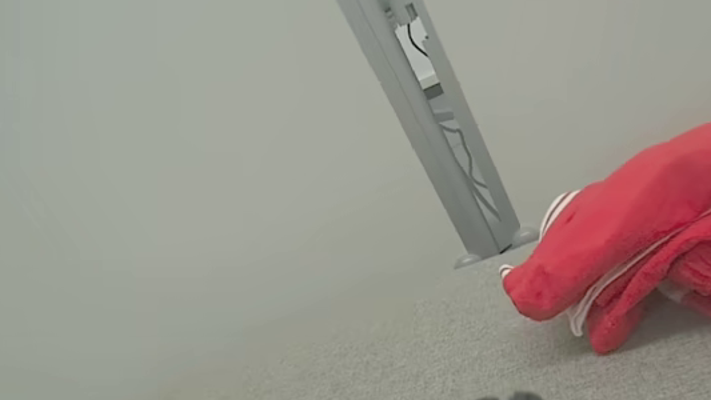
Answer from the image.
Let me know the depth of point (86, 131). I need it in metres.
0.664m
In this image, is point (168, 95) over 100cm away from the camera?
no
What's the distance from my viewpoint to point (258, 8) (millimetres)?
588mm
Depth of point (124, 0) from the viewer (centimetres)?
60.8cm
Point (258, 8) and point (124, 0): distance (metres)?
0.109m
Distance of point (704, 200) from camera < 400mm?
yes
